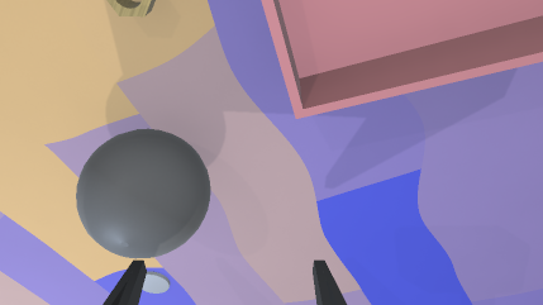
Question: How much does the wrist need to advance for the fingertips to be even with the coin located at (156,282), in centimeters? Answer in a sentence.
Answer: In the gripper's forward direction, the gap from the tips to the coin located at (156,282) measures 3.2 cm.

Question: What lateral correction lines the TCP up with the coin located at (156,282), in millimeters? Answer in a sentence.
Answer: The left/right displacement of the coin located at (156,282) relative to the tool tip is 44 mm left.

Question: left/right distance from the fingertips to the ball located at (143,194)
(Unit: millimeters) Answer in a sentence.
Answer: Lining my fingers up with the ball located at (143,194) takes a sideways move of 22 mm left.

